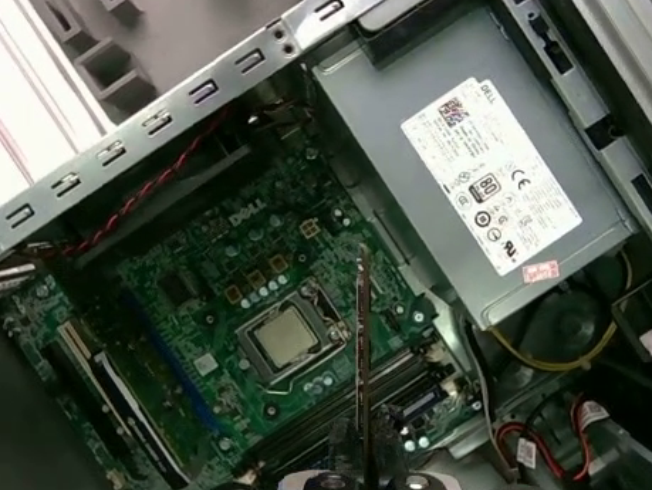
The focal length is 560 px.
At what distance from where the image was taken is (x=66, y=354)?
383mm

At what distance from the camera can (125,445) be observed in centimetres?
38.5

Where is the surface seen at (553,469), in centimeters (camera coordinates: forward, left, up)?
(32.4, -13.1, -12.9)

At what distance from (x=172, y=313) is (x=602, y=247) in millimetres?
269

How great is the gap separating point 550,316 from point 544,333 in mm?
13

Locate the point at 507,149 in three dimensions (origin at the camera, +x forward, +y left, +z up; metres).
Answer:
(0.235, -0.077, 0.040)

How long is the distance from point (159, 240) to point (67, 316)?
85 millimetres

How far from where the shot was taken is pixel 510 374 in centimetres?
39.6

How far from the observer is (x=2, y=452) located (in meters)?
0.31

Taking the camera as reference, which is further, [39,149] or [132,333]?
[39,149]

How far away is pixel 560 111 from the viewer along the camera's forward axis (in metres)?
0.23

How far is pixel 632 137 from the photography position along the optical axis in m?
0.22

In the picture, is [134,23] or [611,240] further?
[134,23]

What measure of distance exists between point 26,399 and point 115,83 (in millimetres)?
208

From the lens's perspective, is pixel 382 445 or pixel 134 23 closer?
pixel 382 445

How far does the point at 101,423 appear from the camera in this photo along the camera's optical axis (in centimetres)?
38.3

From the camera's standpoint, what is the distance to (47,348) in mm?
375
